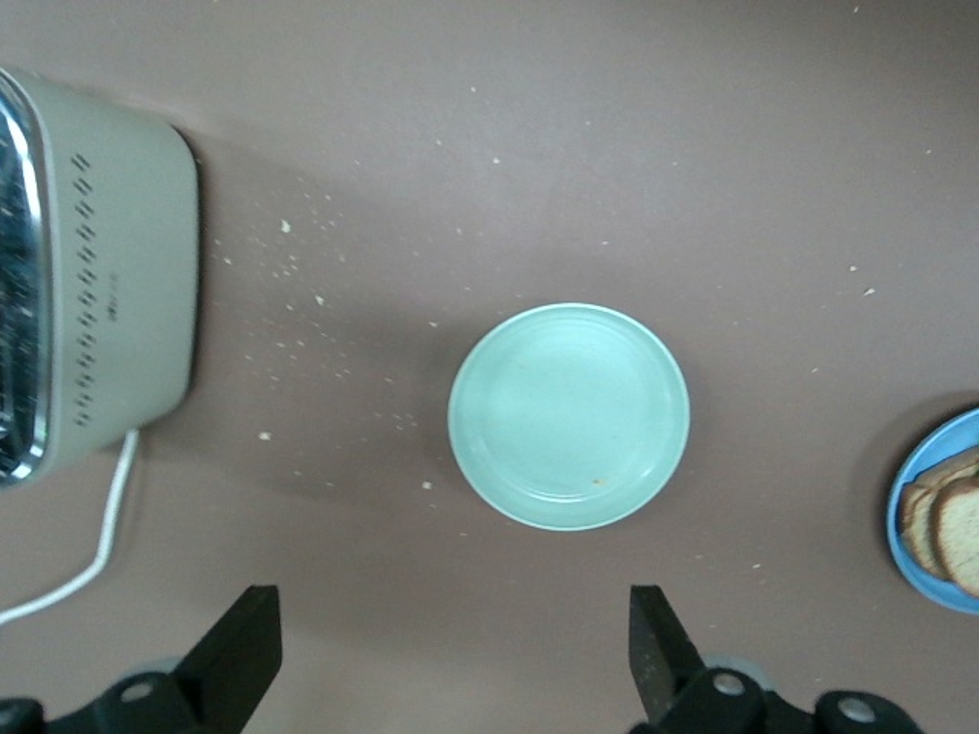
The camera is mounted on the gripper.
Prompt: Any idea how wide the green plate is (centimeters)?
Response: 20 cm

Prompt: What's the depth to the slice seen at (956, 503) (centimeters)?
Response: 50 cm

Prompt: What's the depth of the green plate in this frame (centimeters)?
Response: 51 cm

